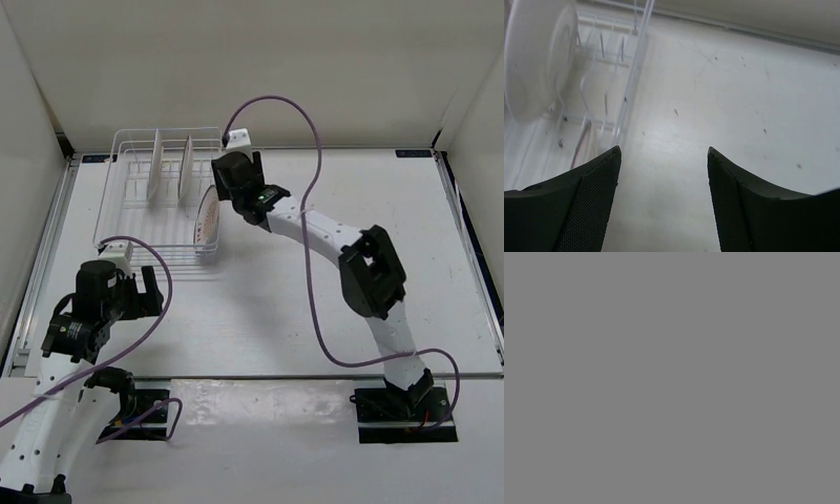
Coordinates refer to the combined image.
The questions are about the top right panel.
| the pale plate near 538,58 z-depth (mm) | 195 |
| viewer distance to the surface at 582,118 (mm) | 307 |
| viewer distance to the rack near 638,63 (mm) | 338 |
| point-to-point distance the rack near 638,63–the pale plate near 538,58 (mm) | 165 |
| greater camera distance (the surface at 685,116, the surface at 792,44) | surface at 792,44 |
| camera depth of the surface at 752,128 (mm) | 323 |
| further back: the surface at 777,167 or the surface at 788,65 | surface at 788,65 |
